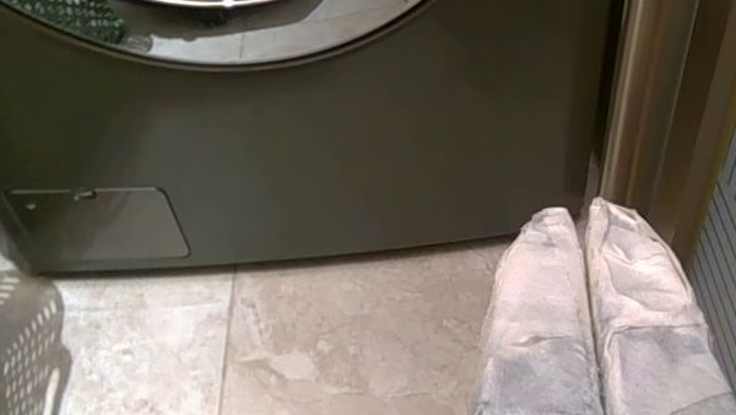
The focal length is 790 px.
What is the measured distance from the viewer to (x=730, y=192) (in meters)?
0.381

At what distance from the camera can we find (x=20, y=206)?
912mm

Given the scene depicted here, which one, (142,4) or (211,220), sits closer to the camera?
(142,4)

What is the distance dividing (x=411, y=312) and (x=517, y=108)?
0.873 feet

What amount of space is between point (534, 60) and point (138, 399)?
1.770ft

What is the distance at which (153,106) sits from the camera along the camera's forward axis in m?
0.803

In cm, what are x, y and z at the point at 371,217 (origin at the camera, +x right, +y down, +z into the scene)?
(0.6, 1.2, 91.1)

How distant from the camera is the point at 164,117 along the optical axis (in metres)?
0.812

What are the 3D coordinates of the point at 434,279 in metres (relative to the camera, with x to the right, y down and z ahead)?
(0.081, 0.086, 0.944)

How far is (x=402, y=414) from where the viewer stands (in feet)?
2.695

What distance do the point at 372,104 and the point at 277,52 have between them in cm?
10.6

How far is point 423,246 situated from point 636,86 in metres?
0.700

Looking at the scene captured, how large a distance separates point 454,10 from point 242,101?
0.728 feet

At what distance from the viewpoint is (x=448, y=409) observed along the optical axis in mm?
820

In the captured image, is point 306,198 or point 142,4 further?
point 306,198

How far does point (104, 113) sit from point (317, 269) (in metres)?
0.293

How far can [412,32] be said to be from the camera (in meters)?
0.741

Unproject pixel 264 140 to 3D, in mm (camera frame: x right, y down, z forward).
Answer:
(-100, -66, 832)

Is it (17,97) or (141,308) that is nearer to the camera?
(17,97)

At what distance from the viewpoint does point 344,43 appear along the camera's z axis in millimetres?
741

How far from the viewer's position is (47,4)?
0.724 m
